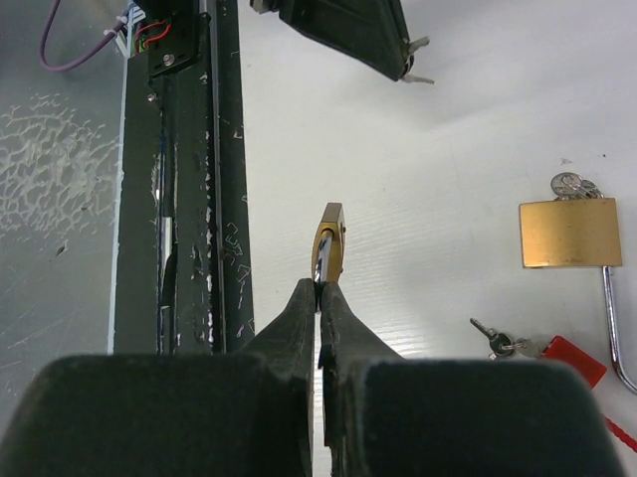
1. Could you estimate how far point [102, 35] is from the camera (meters)?
~0.541 m
2. Depth of point [9, 309] from the viewer (meters)?
~0.471 m
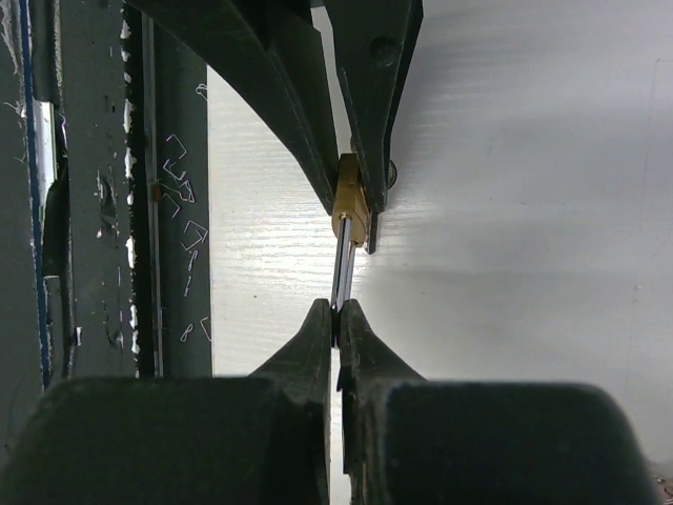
3. Could you estimate how far point [319, 235] is from the camera (meters)?
~0.194 m
4. Depth of point [309, 19] from the viewer (meters)?
~0.142 m
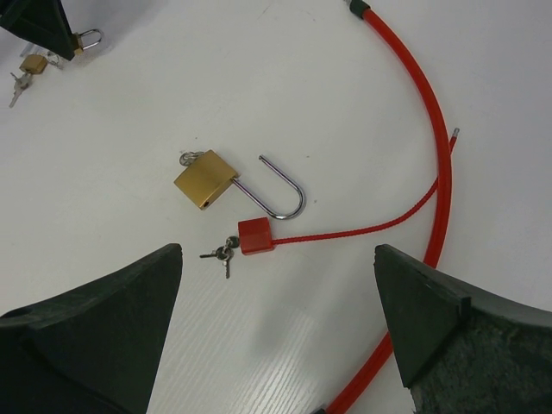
5. Could you estimate how far point [251, 13] is from the camera (meters)?
~0.477 m
6. Depth of point [66, 200] from the viewer (meters)?
~0.402 m
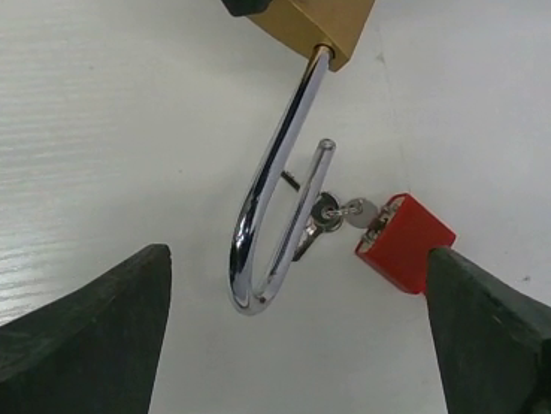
7. Could you estimate how far point [524, 368] is from the camera (meters)?
~0.085 m
8. Depth of point [377, 30] from the viewer (meters)?
~0.275 m
